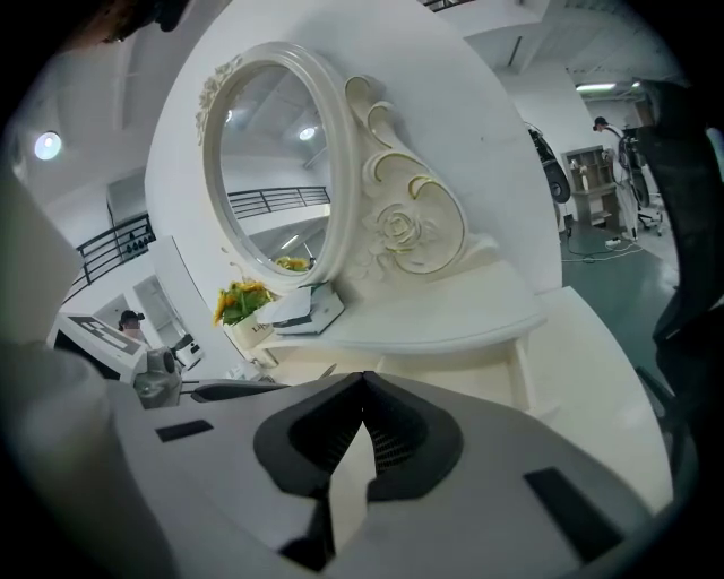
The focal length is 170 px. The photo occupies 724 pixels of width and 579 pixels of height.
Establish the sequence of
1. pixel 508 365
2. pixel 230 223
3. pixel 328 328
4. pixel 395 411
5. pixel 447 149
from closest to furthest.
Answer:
pixel 395 411 < pixel 508 365 < pixel 447 149 < pixel 328 328 < pixel 230 223

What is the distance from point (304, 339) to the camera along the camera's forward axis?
289 mm

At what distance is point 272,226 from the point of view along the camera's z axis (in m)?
4.06

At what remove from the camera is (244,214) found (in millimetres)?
3584

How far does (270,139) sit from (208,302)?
5.50m

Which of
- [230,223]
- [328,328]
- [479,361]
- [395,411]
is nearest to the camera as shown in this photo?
[395,411]

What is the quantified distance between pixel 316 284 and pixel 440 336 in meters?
0.22

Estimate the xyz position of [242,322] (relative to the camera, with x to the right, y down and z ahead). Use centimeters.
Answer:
(-32.0, 9.1, 39.4)

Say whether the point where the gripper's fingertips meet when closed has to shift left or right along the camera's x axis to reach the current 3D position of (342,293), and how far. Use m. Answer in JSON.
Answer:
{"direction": "left", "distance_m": 0.035}

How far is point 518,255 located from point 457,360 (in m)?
0.19

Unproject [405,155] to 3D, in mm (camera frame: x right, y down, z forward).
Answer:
(54, -170, 182)

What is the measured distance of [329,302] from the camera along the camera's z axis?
306mm

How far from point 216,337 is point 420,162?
1.82 metres

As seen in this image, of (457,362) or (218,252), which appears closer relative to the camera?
(457,362)

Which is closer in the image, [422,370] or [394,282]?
[422,370]

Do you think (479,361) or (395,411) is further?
(479,361)

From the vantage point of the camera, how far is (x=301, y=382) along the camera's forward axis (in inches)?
12.85

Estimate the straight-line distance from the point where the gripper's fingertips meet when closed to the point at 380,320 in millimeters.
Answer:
128

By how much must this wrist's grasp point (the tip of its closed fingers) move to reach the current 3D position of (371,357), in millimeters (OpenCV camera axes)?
(22, 76, 199)

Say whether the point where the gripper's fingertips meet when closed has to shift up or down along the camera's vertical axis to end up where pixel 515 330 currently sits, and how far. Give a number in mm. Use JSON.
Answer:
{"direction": "up", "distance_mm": 19}

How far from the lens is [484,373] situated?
0.15 metres

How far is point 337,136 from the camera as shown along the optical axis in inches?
7.60

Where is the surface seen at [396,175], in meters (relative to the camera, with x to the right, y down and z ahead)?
(0.045, -0.152, 0.204)

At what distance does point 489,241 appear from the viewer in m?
0.19

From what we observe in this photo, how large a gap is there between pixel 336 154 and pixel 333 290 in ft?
0.75

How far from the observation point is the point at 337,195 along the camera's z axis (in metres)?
0.24

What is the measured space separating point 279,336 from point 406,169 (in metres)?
0.41
